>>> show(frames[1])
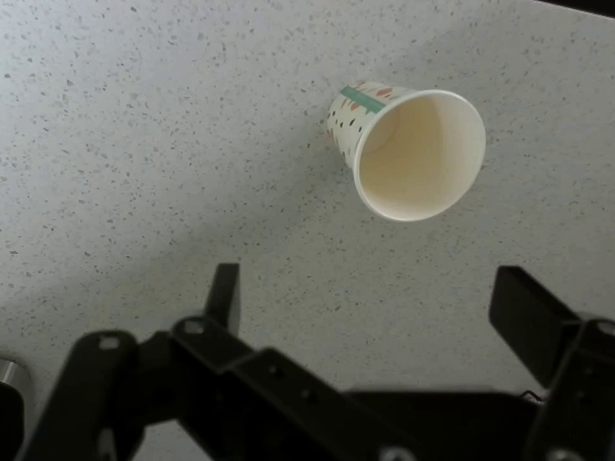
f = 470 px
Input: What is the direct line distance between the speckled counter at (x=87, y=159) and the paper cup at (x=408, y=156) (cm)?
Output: 25.3
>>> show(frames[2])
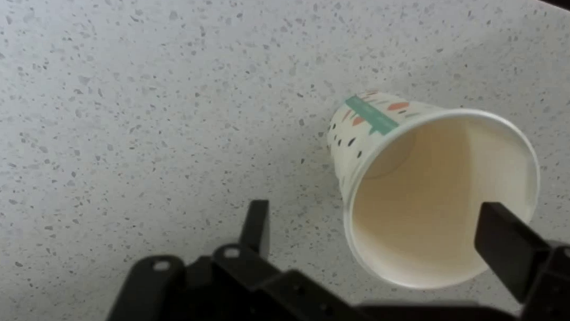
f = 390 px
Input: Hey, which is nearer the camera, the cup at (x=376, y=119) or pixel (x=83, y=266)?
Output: cup at (x=376, y=119)
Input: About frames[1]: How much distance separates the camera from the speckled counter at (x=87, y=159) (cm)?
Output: 35.8
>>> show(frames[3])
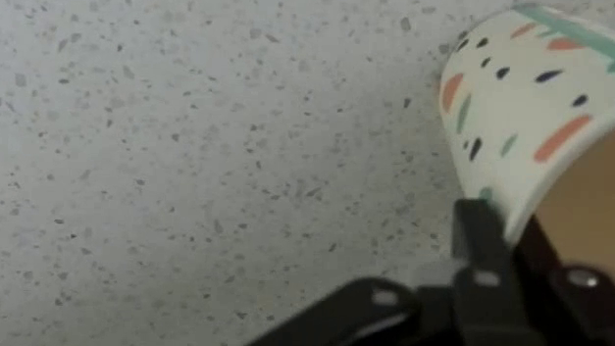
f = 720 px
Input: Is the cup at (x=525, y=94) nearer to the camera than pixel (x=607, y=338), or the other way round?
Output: pixel (x=607, y=338)
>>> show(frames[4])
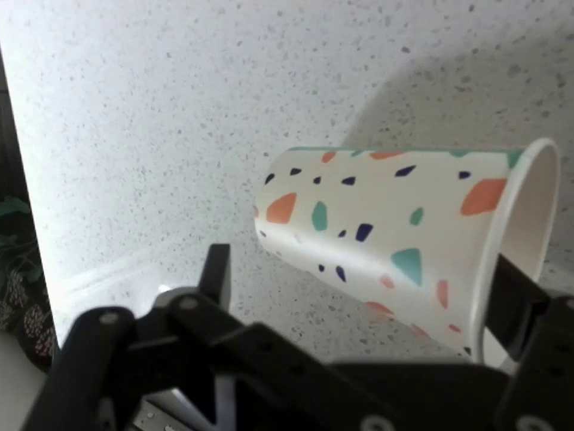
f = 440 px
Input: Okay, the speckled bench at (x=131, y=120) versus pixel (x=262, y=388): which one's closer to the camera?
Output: pixel (x=262, y=388)
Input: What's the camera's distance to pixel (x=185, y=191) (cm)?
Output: 32.2
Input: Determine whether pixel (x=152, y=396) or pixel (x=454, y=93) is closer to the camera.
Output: pixel (x=454, y=93)
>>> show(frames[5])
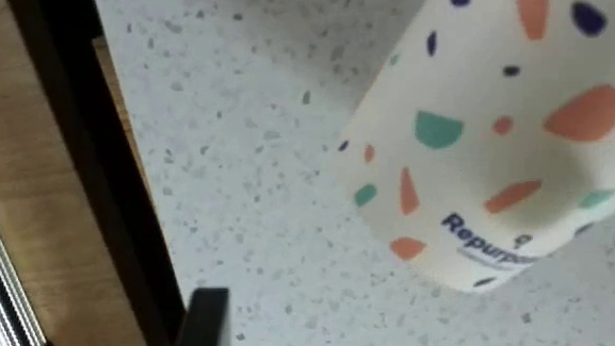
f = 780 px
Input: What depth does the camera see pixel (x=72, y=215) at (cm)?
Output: 47.3
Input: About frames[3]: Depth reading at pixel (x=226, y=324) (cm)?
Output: 28.6
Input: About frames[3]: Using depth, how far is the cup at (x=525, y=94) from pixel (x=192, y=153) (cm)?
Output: 12.3
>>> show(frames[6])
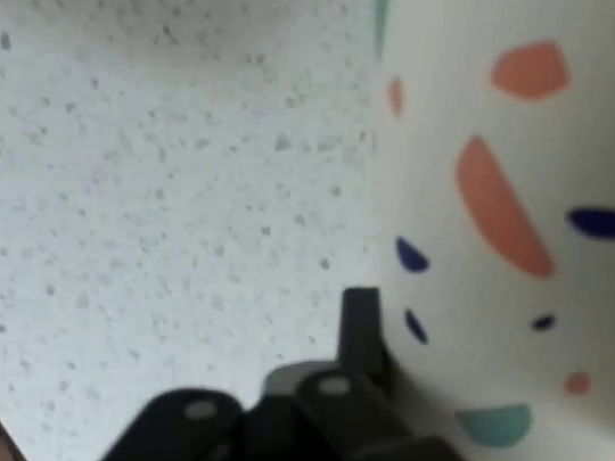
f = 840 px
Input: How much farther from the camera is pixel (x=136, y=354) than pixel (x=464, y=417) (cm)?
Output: 13.3
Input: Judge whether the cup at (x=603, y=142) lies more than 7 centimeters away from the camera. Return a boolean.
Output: true
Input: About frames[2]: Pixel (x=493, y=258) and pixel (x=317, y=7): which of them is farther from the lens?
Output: pixel (x=317, y=7)
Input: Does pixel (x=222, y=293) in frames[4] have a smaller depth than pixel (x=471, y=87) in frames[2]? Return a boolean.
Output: true
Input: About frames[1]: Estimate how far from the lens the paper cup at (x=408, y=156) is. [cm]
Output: 38.0
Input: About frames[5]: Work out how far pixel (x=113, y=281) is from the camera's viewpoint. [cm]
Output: 48.6
